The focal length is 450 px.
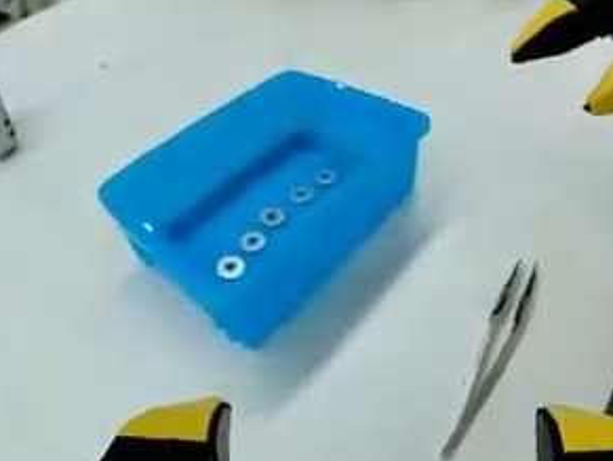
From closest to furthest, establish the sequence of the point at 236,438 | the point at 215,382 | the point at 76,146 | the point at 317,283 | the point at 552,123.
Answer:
the point at 236,438, the point at 215,382, the point at 317,283, the point at 552,123, the point at 76,146

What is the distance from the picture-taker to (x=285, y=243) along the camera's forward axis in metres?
0.194

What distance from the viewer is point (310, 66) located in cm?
42.6

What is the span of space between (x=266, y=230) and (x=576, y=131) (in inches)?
10.56

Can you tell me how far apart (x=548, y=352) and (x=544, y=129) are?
8.28 inches

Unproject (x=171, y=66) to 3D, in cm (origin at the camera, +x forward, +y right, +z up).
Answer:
(46.1, -15.8, 17.9)

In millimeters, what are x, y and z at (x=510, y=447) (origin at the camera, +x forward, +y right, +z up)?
(165, 85, -99)

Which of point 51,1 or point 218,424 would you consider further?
point 51,1

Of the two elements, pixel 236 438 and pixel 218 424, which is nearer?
pixel 218 424

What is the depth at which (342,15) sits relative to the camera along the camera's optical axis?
52.9cm

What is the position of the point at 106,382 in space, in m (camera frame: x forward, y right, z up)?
(0.209, -0.108, -0.080)

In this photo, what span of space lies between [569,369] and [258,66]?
0.391 meters

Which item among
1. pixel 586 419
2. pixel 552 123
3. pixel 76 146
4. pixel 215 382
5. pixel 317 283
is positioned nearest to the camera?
pixel 586 419

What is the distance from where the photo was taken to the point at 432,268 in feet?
0.786

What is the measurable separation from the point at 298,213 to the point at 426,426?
5.87 inches

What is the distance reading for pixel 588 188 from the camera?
0.270 meters

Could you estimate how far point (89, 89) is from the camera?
0.447 metres

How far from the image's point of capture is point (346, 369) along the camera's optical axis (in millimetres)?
205

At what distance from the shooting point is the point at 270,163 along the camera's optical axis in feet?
1.026

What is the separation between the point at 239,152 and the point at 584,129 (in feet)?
0.937

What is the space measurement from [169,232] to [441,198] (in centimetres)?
17.6

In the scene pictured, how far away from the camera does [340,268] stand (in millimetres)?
247

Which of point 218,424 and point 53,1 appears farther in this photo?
point 53,1
